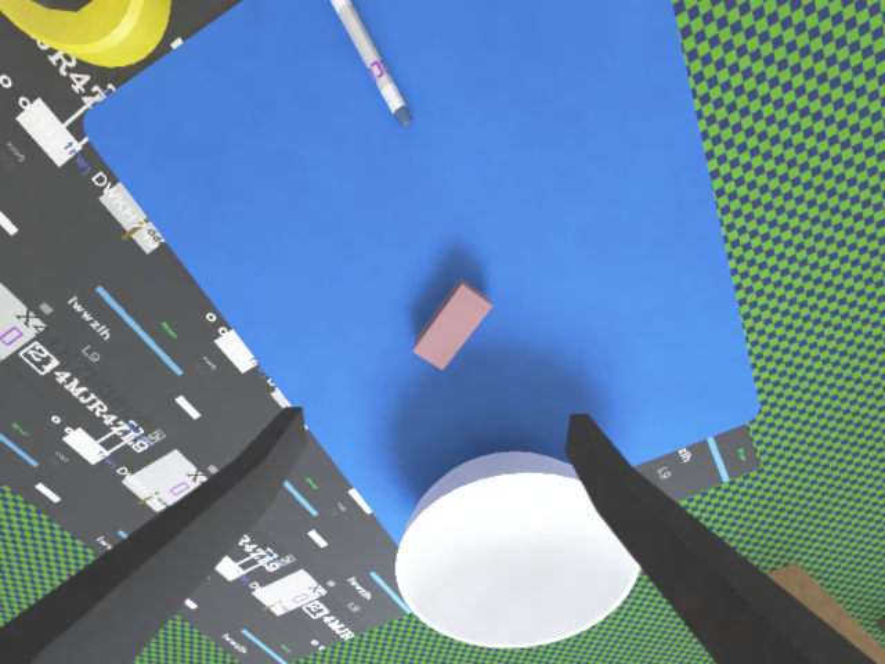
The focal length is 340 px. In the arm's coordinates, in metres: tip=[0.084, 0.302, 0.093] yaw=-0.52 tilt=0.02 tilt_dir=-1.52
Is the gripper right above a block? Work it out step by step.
Block: at (451, 324)
Going straight down, the gripper lands at: (437, 330)
Gap right in the picture ≈ 0.010 m
Gap up in the picture ≈ 0.005 m
Picture right, in the arm's axes = (cos(yaw), sin(yaw)) = (cos(-0.52), sin(-0.52)) = (0.868, -0.497)
Picture up, in the arm's axes = (-sin(yaw), cos(yaw)) = (0.497, 0.868)
Move = gap right × picture right + gap up × picture up = 0.010 × (0.868, -0.497) + 0.005 × (0.497, 0.868) = (0.011, -0.001) m
Target = tip + move = (0.084, 0.302) + (0.011, -0.001) = (0.095, 0.301) m
Distance to move = √(0.011² + (-0.001)²) = 0.011 m
Lined up (within 0.02 m)? 0.011 < 0.02, so yes
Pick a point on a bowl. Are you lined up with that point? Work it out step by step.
Bowl: at (510, 554)
Going straight down, the gripper lands at: (437, 330)
Gap right in the picture ≈ 0.077 m
Gap up in the picture ≈ -0.230 m
Picture right, in the arm's axes = (cos(yaw), sin(yaw)) = (cos(-0.52), sin(-0.52)) = (0.868, -0.497)
Picture up, in the arm's axes = (-sin(yaw), cos(yaw)) = (0.497, 0.868)
Move = gap right × picture right + gap up × picture up = 0.077 × (0.868, -0.497) + (-0.230) × (0.497, 0.868) = (-0.047, -0.238) m
Target = tip + move = (0.084, 0.302) + (-0.047, -0.238) = (0.037, 0.064) m
Distance to move = √((-0.047)² + (-0.238)²) = 0.243 m
Lined up (within 0.02 m)? 0.243 ≥ 0.02, so no
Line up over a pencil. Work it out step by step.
Pencil: at (372, 61)
Going straight down, the gripper lands at: (437, 330)
Gap right in the picture ≈ -0.042 m
Gap up in the picture ≈ 0.159 m
Picture right, in the arm's axes = (cos(yaw), sin(yaw)) = (cos(-0.52), sin(-0.52)) = (0.868, -0.497)
Picture up, in the arm's axes = (-sin(yaw), cos(yaw)) = (0.497, 0.868)
Move = gap right × picture right + gap up × picture up = -0.042 × (0.868, -0.497) + 0.159 × (0.497, 0.868) = (0.043, 0.159) m
Target = tip + move = (0.084, 0.302) + (0.043, 0.159) = (0.127, 0.461) m
Distance to move = √(0.043² + 0.159²) = 0.165 m
Lined up already (within 0.02 m)? 0.165 ≥ 0.02, so no
